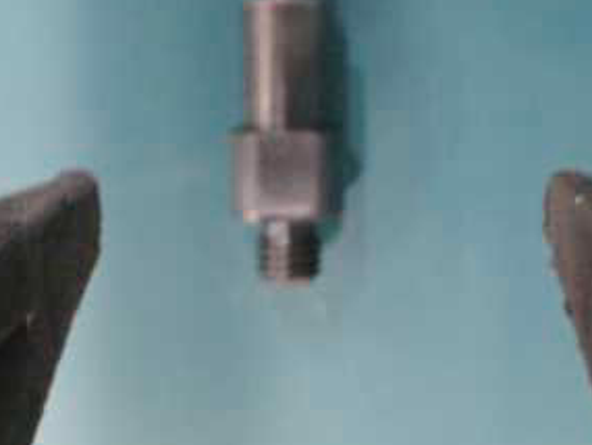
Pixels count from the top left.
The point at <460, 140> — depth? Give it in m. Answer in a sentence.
The depth of the point at <460, 140> is 0.237m.
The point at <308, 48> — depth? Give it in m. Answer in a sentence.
The point at <308, 48> has a depth from the camera of 0.222m.
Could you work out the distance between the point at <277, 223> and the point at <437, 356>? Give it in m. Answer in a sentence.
The vector from the point at <277, 223> to the point at <437, 356> has a length of 0.042m.
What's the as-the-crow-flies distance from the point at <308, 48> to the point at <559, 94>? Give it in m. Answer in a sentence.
distance from the point at <308, 48> to the point at <559, 94> is roughly 0.047m
